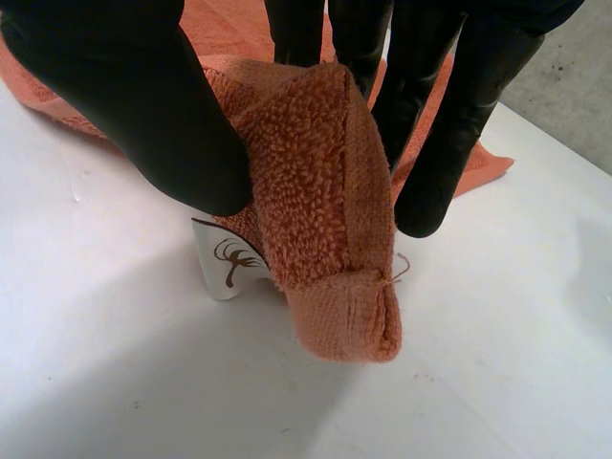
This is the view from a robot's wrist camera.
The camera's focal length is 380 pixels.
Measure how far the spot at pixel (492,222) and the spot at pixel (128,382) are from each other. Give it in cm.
Just about 26.0 cm.
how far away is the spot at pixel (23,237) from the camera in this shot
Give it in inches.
Its depth is about 5.4 in.
